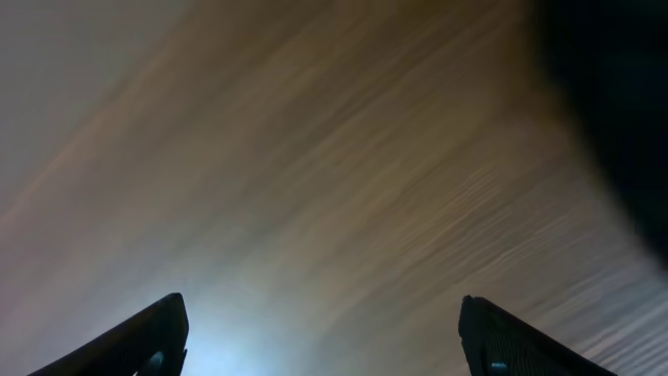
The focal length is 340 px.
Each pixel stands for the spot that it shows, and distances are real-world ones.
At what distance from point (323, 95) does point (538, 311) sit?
259mm

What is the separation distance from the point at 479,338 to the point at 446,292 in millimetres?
201

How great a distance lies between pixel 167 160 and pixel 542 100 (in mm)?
375

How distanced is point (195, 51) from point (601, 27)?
1.305ft

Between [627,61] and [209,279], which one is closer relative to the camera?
[627,61]

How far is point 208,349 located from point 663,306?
1.208 feet

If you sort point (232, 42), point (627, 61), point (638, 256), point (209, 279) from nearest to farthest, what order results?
point (638, 256) → point (627, 61) → point (209, 279) → point (232, 42)

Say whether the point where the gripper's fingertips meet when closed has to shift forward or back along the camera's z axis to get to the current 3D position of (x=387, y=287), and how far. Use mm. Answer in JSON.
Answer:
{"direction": "forward", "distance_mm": 192}

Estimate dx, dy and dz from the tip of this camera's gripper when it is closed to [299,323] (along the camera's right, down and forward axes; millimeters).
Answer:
(-28, 88, 211)

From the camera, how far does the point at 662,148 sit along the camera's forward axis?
0.243 m

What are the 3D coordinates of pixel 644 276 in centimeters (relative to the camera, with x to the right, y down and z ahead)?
(21.9, 6.2, 23.4)

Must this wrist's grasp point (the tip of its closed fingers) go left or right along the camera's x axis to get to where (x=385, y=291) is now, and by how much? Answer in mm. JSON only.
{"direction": "right", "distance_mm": 47}

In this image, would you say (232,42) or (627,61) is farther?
(232,42)

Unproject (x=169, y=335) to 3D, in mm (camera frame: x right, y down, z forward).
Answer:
(-40, 37, 83)

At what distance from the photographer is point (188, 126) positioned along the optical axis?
38.1cm

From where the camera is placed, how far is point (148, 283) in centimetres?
36.4

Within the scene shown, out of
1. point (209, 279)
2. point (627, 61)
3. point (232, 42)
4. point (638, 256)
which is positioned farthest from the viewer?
point (232, 42)

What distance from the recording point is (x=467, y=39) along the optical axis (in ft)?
0.982

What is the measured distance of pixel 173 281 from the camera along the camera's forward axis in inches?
13.94

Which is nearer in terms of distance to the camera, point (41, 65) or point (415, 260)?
point (415, 260)

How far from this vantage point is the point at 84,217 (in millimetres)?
409

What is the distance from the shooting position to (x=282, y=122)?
0.344 m

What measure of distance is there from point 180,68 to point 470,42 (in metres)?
0.319

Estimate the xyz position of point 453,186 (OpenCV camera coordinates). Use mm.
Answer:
(103, 0, 283)

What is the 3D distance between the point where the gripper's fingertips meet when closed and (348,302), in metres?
0.211

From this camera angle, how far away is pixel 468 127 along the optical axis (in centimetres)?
28.7

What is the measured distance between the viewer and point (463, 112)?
0.290 meters
